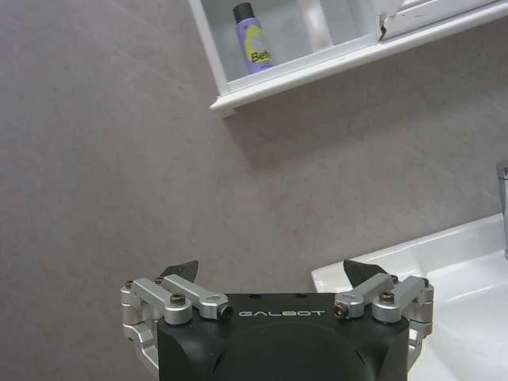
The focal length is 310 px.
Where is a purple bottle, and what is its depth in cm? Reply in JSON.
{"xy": [256, 51], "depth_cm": 38.9}
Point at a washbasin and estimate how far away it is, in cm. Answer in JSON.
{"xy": [463, 261], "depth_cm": 46.6}
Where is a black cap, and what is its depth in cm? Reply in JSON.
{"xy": [244, 13], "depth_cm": 38.6}
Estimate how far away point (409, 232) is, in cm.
48.3
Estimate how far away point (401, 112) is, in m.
0.457
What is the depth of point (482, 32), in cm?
44.0
